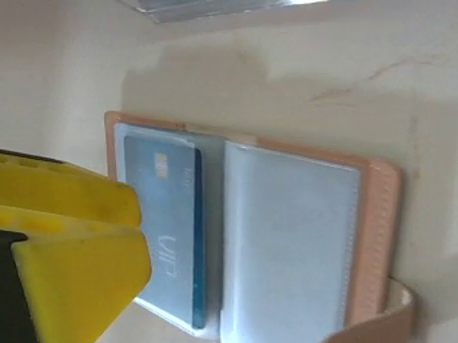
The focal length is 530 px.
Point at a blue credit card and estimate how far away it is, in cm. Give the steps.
Position in the image: (162, 170)
Endpoints: (162, 142), (169, 312)
Apparent span = sqrt((169 - 162)^2 + (312 - 142)^2) = 170 px
Real span ≈ 8.3 cm
Depth = focal length * real span / apparent span = 530 * 8.3 / 170 = 25.9 cm
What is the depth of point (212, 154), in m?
0.217
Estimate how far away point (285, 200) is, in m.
0.197
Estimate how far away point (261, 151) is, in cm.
20.5
